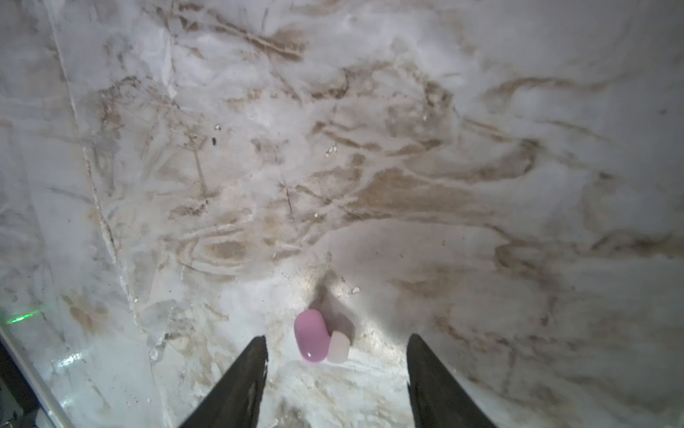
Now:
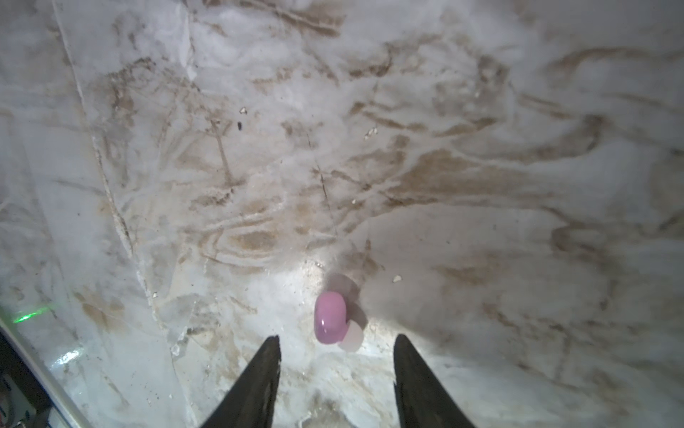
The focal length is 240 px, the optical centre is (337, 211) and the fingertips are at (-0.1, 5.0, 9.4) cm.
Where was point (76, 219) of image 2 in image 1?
[67, 225]
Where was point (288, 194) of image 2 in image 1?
[257, 206]
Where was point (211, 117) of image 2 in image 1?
[189, 132]
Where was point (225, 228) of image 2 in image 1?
[200, 237]
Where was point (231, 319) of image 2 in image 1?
[204, 325]
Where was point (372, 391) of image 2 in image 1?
[333, 399]
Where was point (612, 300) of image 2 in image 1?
[552, 316]
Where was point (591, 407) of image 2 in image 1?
[536, 421]
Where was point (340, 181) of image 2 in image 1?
[304, 195]
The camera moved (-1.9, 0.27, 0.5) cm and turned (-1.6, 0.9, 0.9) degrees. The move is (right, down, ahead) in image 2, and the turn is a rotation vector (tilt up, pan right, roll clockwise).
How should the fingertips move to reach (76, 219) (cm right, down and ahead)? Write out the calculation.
In image 1: (67, 225)
Lens distortion: small, but non-square pixels can throw off triangulation
Depth by eye ≈ 17.1 cm
Right of the camera = (x − centre x) × depth / focal length = (76 − 337) × 17.1 / 240 = -18.6 cm
Down from the camera = (y − centre y) × depth / focal length = (219 − 211) × 17.1 / 240 = 0.6 cm
Offset = (right, down, depth) − fingertips = (-18.6, 0.6, 17.1) − (-0.1, 5.0, 9.4) = (-18.5, -4.4, 7.7) cm
Between the fingers? no
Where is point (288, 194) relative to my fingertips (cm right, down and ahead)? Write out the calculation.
In image 1: (257, 206)
Lens distortion: small
Corrected for the turn = (257, 206) rotated by (1.6, -0.9, -0.9) degrees = (253, 201)
Parallax in x = 253 − 288 = -35 px
Pixels from centre = 253 − 337 = -84 px
Depth = (focal length × move right − pixels from centre × move ahead) / parallax = (240 × (-1.9) − (-84) × 0.5) / (-35) = (-456 − (-42)) / (-35) = -414 / (-35) = 11.8 cm
Right of the camera = (x − centre x) × depth / focal length = (288 − 337) × 11.8 / 240 = -2.4 cm
Down from the camera = (y − centre y) × depth / focal length = (194 − 211) × 11.8 / 240 = -0.8 cm
Offset = (right, down, depth) − fingertips = (-2.4, -0.8, 11.8) − (-0.1, 5.0, 9.4) = (-2.3, -5.8, 2.4) cm
Between the fingers? no
